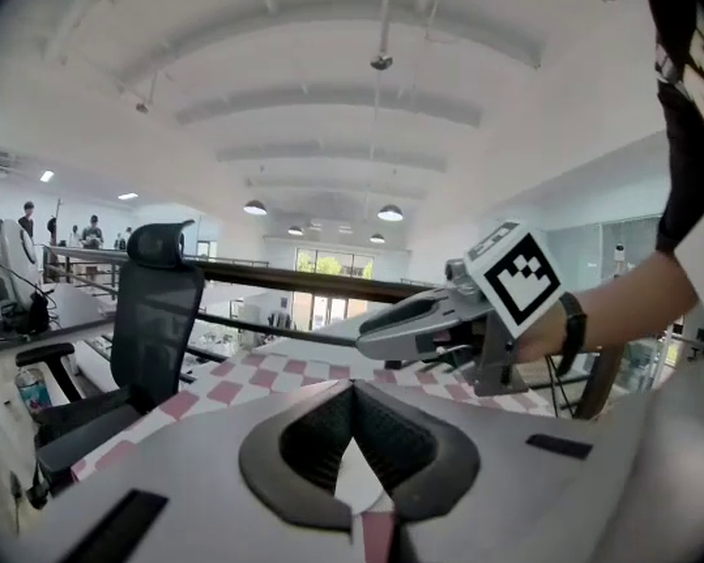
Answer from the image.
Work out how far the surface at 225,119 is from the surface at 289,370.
Around 495.3cm
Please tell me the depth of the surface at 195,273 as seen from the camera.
Around 48.5cm
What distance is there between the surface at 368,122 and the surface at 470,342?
Around 432.4cm
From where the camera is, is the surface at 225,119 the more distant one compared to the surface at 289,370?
Yes
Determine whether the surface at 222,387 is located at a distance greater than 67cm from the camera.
No
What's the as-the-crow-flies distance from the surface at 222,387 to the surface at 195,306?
Around 23.0cm
